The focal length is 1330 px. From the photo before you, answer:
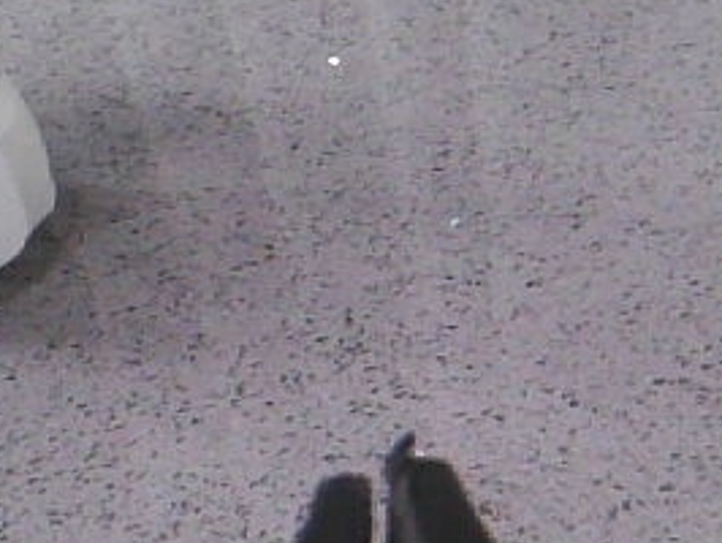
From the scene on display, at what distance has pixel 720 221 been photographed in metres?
0.383

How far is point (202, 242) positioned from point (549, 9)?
0.169 metres

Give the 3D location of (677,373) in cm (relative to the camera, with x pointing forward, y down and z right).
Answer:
(34.0, 2.6, 8.0)

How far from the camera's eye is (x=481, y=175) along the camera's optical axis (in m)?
0.415

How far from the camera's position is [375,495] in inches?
12.07

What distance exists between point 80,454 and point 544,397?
4.69 inches

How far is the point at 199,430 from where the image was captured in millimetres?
346

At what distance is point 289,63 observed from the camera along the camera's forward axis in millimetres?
483

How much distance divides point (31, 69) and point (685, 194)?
0.252 m

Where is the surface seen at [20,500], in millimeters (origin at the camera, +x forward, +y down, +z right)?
(336, 57, -85)

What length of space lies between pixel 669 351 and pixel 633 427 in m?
0.028

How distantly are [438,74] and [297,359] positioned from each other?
14.5 cm

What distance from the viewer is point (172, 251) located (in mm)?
406

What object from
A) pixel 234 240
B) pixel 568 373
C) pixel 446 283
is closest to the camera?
pixel 568 373

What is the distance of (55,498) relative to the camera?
33.5 cm

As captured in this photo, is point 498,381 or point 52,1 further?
point 52,1

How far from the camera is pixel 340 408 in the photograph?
0.346 metres

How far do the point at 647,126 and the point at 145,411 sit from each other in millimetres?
184

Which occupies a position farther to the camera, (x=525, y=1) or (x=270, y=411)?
(x=525, y=1)

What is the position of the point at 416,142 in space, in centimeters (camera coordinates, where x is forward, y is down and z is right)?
(43.4, -4.2, 1.8)

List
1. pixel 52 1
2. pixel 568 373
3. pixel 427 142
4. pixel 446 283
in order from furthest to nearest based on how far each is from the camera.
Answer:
1. pixel 52 1
2. pixel 427 142
3. pixel 446 283
4. pixel 568 373

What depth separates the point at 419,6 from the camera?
50.4 centimetres

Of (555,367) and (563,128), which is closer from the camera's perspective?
(555,367)
